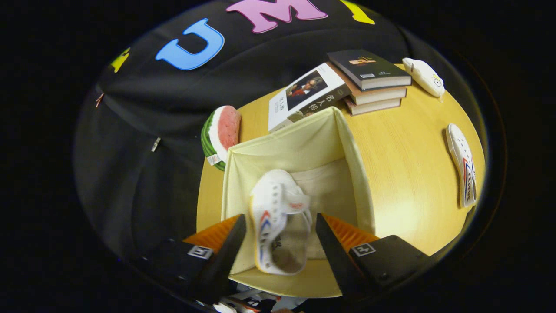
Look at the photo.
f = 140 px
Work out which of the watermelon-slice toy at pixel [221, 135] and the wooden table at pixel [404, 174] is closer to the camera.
That's the wooden table.
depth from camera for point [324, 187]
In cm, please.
31.5 cm or so.
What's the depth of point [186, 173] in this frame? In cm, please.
The depth is 82.9 cm.
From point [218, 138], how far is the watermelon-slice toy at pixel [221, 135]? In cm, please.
I'd say 1.8 cm.
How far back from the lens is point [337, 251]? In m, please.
I'd estimate 0.078 m.
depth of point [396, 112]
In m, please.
0.285 m from the camera.
